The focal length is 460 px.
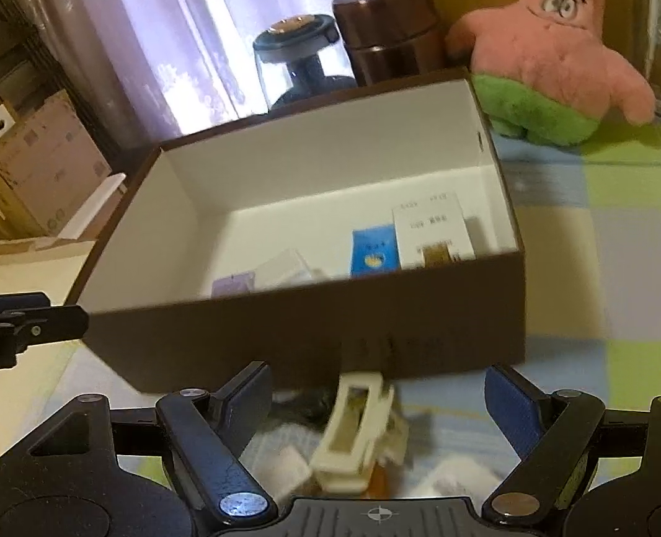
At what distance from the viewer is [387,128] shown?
44.9 cm

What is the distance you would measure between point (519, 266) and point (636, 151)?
1.009 feet

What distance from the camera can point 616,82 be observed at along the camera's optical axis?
37.0 centimetres

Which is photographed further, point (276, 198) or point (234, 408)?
point (276, 198)

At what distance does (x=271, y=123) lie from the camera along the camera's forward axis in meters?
0.459

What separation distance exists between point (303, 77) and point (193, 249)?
0.240 metres

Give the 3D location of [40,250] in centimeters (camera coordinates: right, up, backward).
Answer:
(-98.9, 5.5, -135.4)

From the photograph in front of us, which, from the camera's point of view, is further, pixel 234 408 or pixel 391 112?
pixel 391 112

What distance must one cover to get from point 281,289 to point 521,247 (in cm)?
13.6

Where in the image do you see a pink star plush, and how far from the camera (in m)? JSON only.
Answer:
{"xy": [557, 48], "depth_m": 0.373}

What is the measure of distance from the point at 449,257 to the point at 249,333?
0.162 meters

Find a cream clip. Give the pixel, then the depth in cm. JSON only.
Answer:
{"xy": [353, 430], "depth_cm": 28.8}

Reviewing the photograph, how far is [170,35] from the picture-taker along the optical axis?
154.9cm

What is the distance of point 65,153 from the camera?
1505mm

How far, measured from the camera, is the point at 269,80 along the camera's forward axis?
529 millimetres

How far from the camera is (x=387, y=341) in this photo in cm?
29.3

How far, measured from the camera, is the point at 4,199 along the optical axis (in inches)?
54.73

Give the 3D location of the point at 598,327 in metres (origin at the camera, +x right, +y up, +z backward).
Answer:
(0.198, -0.045, -0.303)
